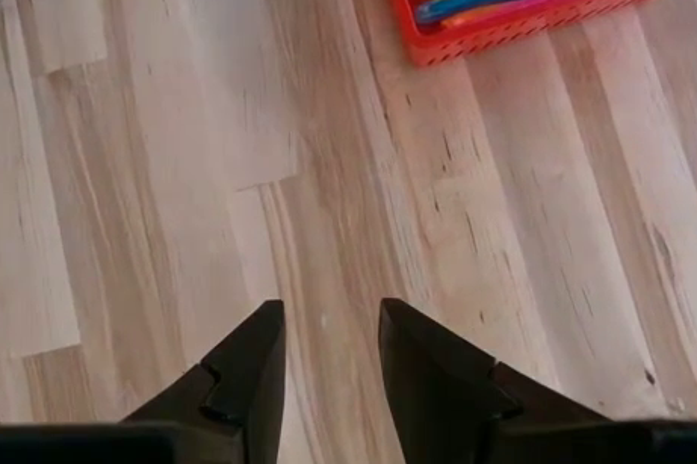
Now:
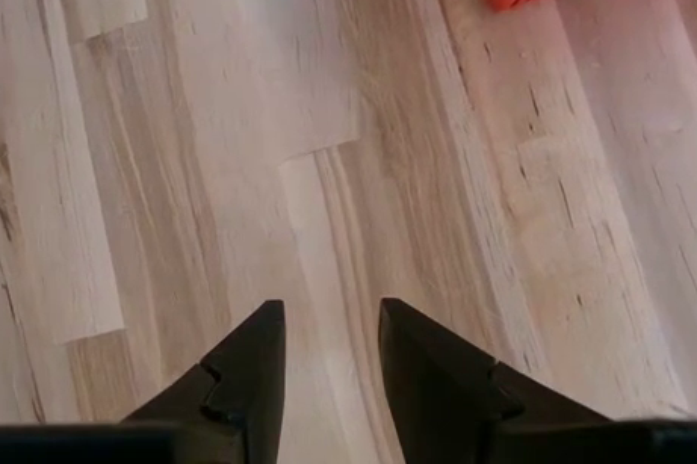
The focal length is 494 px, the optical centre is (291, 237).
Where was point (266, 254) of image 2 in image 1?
[214, 276]
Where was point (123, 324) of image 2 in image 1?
[79, 339]
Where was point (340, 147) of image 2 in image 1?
[282, 181]
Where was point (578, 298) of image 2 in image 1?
[480, 315]
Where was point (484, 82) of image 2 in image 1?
[405, 128]
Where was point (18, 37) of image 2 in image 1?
out of view
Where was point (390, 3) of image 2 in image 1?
[327, 56]
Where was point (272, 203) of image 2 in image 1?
[220, 229]
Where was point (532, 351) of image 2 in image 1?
hidden
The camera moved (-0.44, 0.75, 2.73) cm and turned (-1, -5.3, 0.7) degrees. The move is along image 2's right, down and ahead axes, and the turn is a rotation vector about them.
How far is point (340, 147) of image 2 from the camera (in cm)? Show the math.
In image 1: (282, 181)
Lens distortion: small
Corrected for the turn = (282, 181) rotated by (1, 5.3, -0.7) degrees = (327, 172)
Parallax in y = 172 - 147 = 25 px
Pixels from centre = 172 - 237 = -65 px
Depth = (focal length × move down - pixels from centre × move ahead) / parallax = (494 × 0.75 - (-65) × 2.73) / 25 = (370.5 - (-177.45)) / 25 = 547.95 / 25 = 21.9 cm
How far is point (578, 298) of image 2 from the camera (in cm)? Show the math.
In image 1: (480, 315)
Lens distortion: small
Corrected for the turn = (480, 315) rotated by (1, 5.3, -0.7) degrees = (535, 307)
Parallax in x = 535 - 578 = -43 px
Pixels from centre = 535 - 291 = 244 px
Depth = (focal length × move right - pixels from centre × move ahead) / parallax = (494 × (-0.44) - 244 × 2.73) / (-43) = (-217.36 - 666.12) / (-43) = -883.48 / (-43) = 20.5 cm
